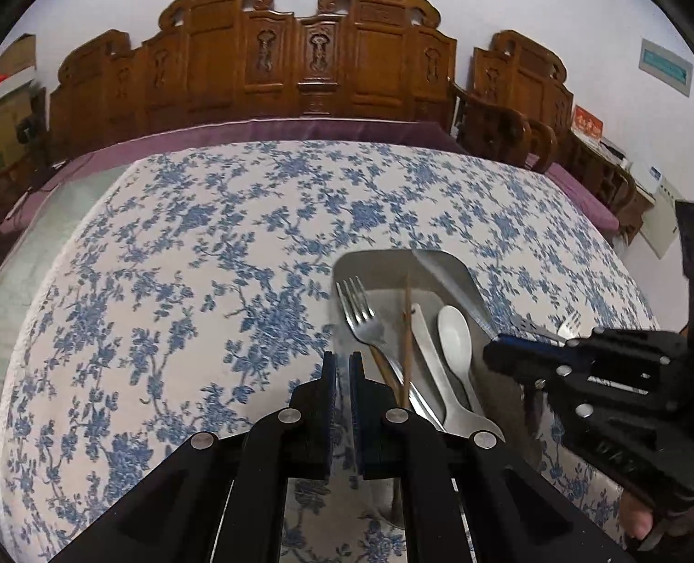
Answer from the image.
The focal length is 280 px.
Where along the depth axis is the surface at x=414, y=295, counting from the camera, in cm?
27.0
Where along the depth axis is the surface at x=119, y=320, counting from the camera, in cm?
22.3
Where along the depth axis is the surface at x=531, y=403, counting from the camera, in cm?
10.8
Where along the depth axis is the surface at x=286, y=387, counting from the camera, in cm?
20.8
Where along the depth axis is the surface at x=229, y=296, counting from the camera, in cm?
25.9
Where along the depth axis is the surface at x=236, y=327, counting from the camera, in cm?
23.8
